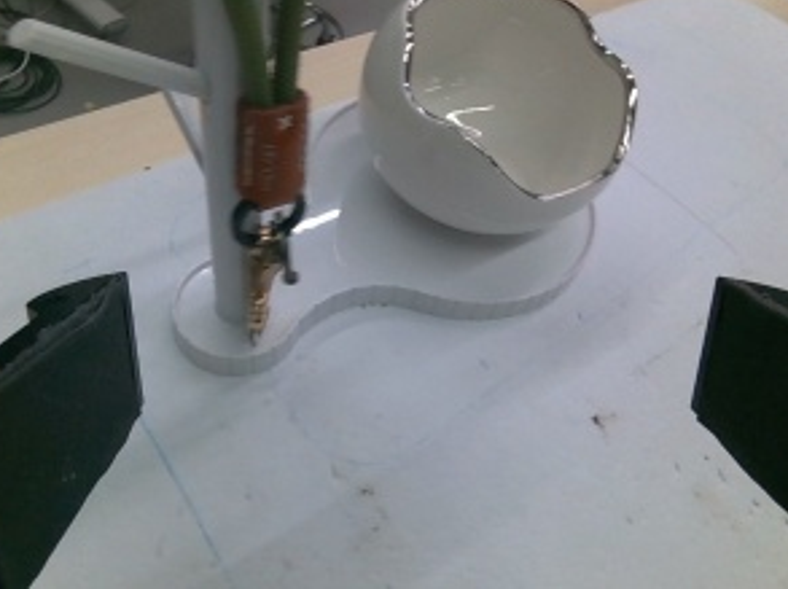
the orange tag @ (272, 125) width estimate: 2.0 cm
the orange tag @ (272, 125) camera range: 16.5 cm
